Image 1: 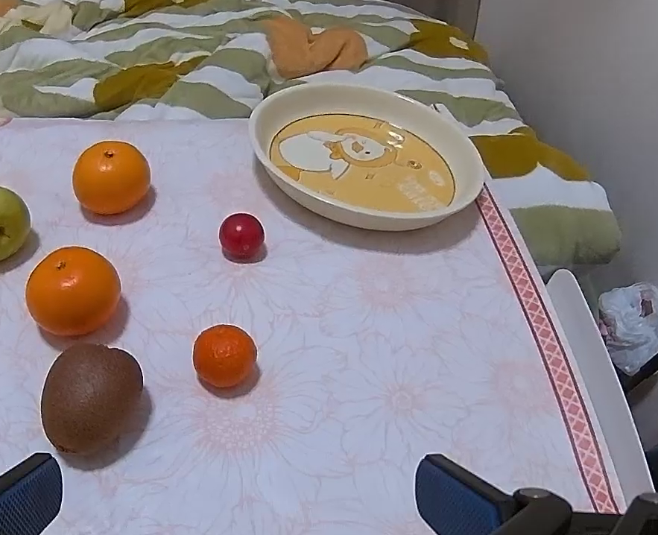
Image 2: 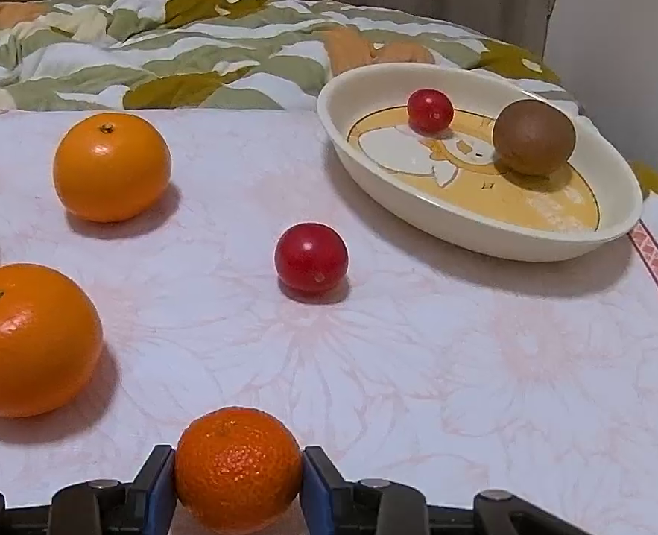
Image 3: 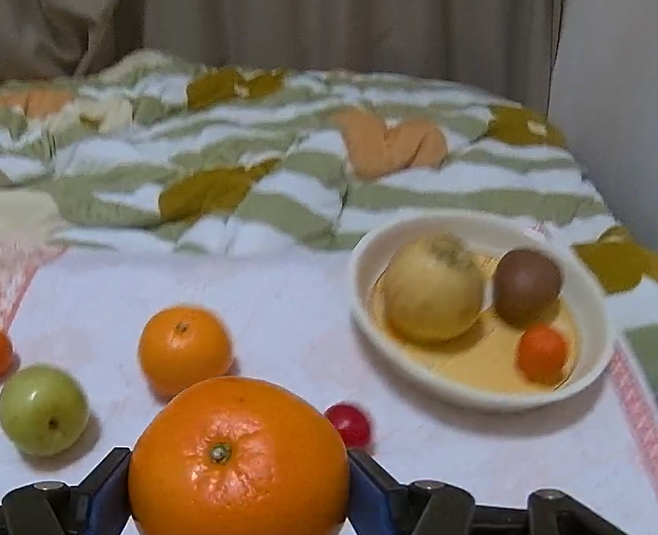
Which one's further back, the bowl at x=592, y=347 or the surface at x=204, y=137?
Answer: The surface at x=204, y=137 is further.
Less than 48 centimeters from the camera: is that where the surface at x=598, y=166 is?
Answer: no
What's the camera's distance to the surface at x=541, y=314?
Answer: About 39.0 centimeters.
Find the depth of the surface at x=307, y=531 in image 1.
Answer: Estimated at 26.1 centimeters.
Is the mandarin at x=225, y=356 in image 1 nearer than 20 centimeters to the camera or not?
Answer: no
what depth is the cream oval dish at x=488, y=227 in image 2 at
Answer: Around 24.1 centimeters.
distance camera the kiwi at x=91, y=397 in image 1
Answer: 25.3 centimeters, roughly.
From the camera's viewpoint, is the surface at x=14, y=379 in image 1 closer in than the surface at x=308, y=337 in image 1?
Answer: yes
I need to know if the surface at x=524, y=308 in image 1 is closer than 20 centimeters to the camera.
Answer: no
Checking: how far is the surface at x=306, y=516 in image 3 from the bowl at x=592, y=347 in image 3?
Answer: About 32.6 centimeters apart.
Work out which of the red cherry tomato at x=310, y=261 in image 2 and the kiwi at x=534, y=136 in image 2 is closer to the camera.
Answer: The nearer one is the red cherry tomato.
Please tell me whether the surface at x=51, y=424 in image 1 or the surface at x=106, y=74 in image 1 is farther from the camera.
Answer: The more distant is the surface at x=106, y=74 in image 1.
